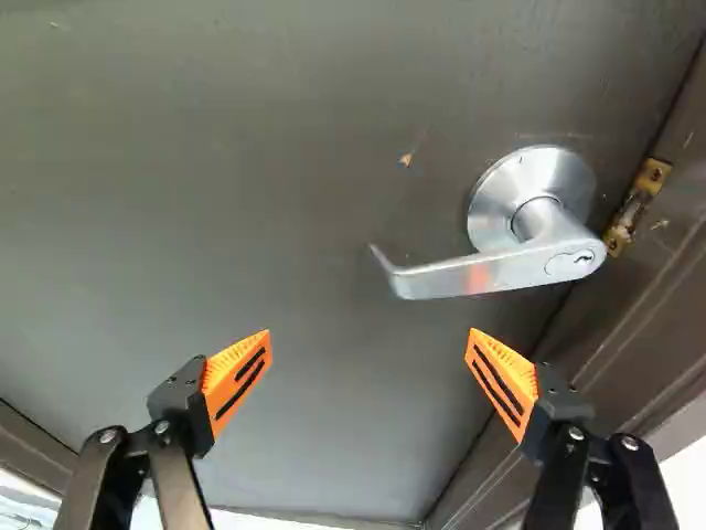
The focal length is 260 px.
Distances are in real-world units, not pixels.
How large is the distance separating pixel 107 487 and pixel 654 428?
0.291 m

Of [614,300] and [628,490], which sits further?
[614,300]

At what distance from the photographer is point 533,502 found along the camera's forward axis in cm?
8.1

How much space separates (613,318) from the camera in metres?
0.190

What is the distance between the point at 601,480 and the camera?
0.333ft

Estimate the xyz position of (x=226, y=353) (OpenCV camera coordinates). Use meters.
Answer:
(-0.075, 0.043, 0.146)

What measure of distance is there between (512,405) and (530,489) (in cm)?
26.8

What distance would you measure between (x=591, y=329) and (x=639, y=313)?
4.1 centimetres

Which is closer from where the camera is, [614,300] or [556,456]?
[556,456]

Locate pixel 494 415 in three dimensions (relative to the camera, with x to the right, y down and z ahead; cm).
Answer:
(18.2, 18.9, 35.7)

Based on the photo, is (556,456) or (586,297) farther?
(586,297)

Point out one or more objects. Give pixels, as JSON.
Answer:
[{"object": "lever handle", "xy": [491, 271]}]

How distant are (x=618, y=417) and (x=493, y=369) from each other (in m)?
0.135

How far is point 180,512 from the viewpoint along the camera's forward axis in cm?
7.7

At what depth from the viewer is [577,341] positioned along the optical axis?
0.222 m

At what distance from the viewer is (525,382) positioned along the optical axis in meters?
0.126

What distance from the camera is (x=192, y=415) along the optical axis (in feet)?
0.360

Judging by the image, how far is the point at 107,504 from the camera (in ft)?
0.269
